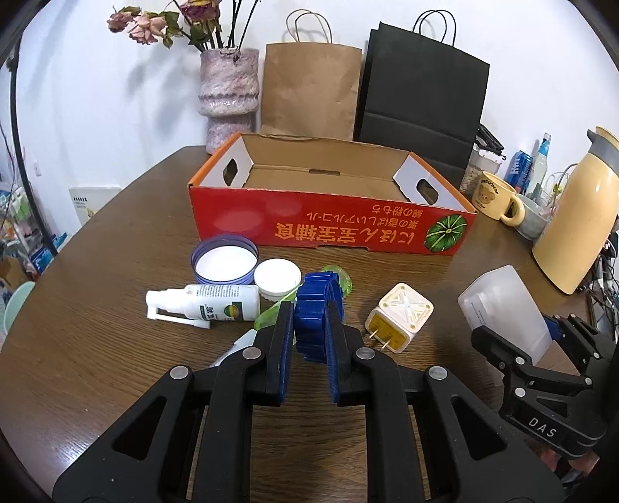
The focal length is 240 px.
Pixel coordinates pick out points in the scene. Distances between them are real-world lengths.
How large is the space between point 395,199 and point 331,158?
0.442ft

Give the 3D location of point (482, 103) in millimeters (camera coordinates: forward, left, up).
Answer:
(323, -357, 290)

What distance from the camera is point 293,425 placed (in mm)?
121

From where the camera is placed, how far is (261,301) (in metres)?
0.199

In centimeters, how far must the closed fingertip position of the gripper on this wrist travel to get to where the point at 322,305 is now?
2.1

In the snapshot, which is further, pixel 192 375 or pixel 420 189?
pixel 420 189

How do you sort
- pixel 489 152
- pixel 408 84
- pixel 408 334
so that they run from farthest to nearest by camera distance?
pixel 489 152 > pixel 408 84 > pixel 408 334

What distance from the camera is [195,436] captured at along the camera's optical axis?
0.160ft

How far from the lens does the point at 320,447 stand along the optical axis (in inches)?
4.32

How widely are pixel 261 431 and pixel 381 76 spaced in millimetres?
511

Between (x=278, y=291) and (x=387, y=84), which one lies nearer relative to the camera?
(x=278, y=291)

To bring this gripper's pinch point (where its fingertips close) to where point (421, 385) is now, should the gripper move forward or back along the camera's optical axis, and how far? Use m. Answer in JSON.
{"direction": "back", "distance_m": 0.069}

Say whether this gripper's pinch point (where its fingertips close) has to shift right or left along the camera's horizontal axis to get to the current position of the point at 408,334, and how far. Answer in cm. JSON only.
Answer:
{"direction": "right", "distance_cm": 7.2}

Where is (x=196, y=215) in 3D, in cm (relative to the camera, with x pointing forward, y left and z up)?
(22.2, 11.3, 3.1)

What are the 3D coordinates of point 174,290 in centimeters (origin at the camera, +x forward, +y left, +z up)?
(16.4, 10.5, -3.5)

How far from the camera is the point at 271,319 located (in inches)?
5.85

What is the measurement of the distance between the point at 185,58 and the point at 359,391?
693 mm

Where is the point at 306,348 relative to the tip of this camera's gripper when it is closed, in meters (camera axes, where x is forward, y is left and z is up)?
(-0.015, 0.001, -0.018)

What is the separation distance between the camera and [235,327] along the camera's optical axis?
17.5 cm

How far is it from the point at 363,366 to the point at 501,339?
0.117 metres

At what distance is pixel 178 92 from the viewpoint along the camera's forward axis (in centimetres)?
45.7

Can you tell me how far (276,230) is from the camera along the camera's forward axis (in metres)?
0.238

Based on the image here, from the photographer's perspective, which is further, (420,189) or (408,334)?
(420,189)

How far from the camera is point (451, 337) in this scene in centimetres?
18.1

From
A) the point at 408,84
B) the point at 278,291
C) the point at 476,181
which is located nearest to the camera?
the point at 278,291

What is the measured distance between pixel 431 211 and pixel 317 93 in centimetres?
34.2

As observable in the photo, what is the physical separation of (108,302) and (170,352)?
0.093 meters
